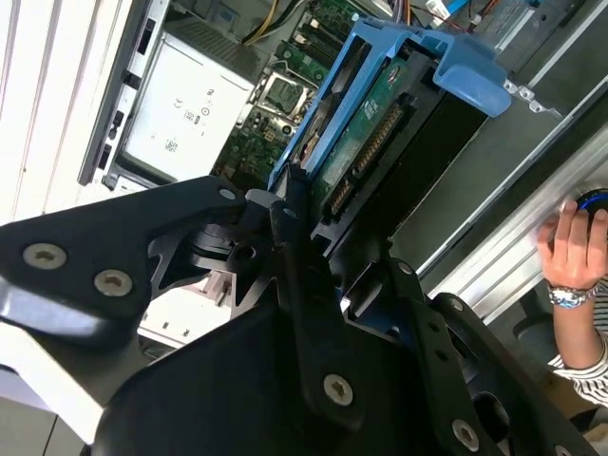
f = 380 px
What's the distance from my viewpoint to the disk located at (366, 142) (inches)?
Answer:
4.8 in
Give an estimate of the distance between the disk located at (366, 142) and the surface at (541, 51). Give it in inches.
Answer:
16.7 in
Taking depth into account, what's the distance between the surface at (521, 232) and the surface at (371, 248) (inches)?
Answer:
21.2 in
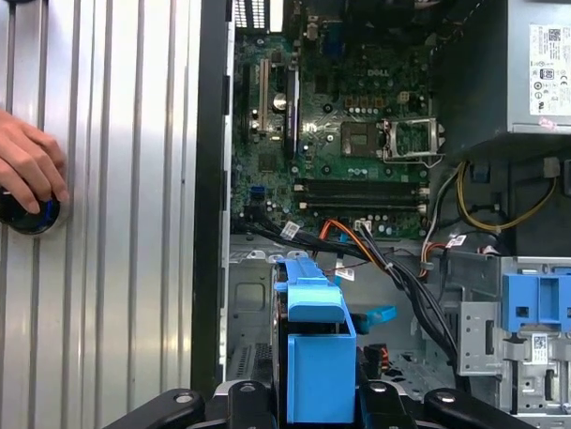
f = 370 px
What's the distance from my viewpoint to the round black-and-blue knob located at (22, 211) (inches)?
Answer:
15.9 in
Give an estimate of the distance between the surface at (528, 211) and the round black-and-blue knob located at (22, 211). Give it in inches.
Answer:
21.7 in
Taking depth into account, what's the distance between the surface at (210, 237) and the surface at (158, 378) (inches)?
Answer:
10.5 in
